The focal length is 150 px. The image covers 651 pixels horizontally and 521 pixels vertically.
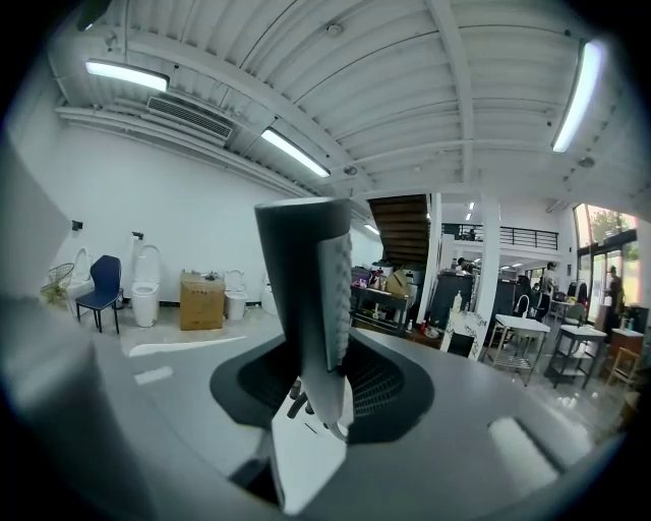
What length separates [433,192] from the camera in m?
2.279

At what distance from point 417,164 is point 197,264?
398.8 cm

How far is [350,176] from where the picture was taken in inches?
112.67

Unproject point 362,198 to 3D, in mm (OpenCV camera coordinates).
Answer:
(842, -1248, 3262)

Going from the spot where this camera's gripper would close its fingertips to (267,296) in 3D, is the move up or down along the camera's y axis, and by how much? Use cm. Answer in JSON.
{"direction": "down", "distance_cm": 79.4}

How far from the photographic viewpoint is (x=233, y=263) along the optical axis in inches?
104.88

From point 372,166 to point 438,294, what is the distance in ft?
7.996

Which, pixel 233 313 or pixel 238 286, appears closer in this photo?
pixel 233 313

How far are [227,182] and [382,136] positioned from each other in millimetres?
2674

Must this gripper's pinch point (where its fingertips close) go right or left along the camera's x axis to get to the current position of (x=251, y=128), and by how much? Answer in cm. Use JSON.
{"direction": "left", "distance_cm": 96.1}

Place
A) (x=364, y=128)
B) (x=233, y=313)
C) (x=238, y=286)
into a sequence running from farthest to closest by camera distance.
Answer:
1. (x=238, y=286)
2. (x=233, y=313)
3. (x=364, y=128)

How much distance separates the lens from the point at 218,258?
2.446m

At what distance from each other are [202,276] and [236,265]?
72.8 cm

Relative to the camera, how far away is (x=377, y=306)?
238.3 cm

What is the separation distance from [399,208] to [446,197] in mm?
3199

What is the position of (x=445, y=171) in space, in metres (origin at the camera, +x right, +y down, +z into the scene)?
(1.969, -1.367, 1.957)

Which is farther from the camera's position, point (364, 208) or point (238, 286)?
point (364, 208)

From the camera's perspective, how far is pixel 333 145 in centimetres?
192.0

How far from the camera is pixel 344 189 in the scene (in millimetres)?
3380

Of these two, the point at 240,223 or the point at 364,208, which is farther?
the point at 364,208

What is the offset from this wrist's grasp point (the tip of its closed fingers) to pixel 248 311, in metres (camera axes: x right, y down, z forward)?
(-1.437, 1.030, 2.543)

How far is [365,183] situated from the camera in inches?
106.27

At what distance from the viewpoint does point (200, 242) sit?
2205 mm

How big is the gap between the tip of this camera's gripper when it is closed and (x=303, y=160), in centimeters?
237.2

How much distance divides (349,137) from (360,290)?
2.260 m

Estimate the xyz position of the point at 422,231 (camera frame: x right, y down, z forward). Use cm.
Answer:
(234.7, -56.2, 331.0)

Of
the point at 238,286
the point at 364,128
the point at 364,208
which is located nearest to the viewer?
the point at 364,128
